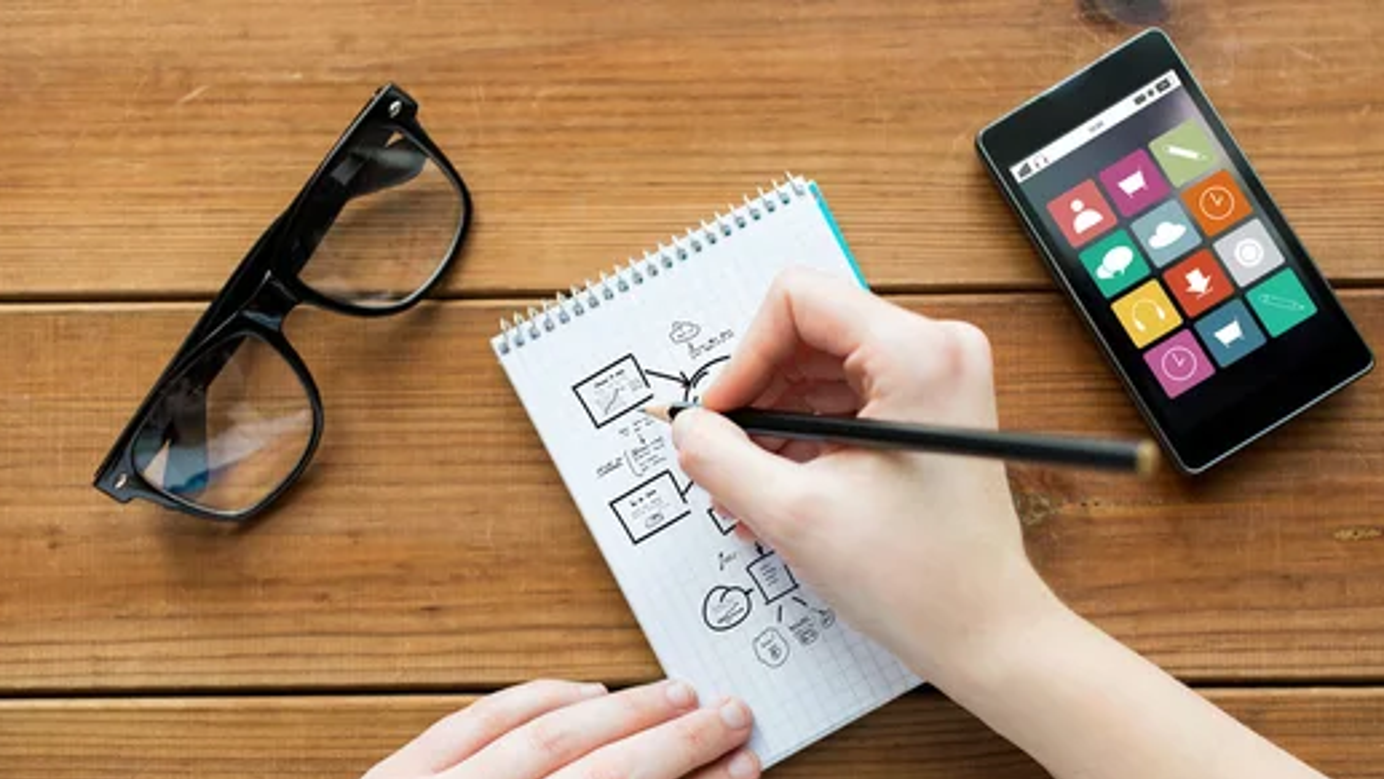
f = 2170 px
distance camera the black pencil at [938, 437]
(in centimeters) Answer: Roughly 58.0 centimeters.
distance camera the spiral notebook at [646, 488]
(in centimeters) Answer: Roughly 69.5 centimeters.
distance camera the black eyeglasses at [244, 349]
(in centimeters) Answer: Roughly 69.8 centimeters.
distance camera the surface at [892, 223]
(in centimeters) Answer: Roughly 70.4 centimeters.
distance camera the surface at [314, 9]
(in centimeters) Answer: Roughly 71.1 centimeters.
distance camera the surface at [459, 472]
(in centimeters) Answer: Roughly 70.3 centimeters.
